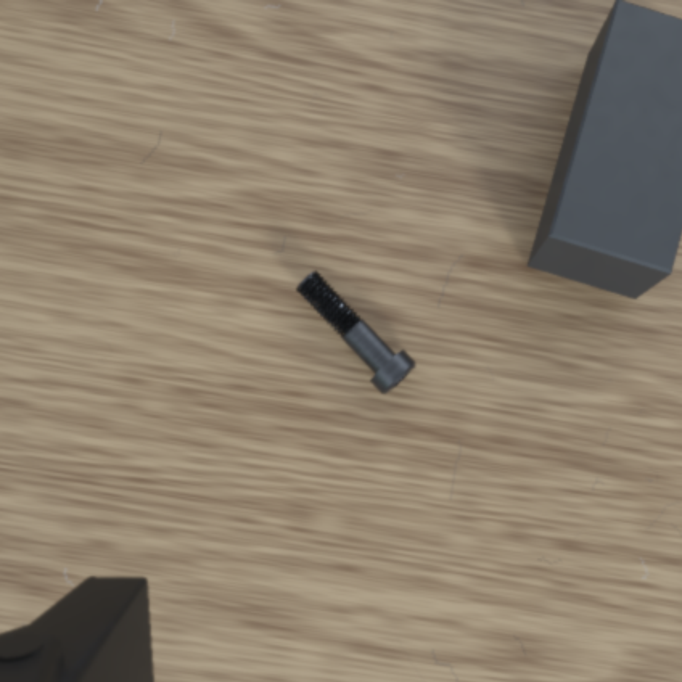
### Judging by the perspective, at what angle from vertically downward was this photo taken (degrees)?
10°.

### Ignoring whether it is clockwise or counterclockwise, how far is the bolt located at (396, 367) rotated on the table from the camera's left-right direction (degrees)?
47°.

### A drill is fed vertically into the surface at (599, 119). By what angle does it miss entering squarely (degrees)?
0°.

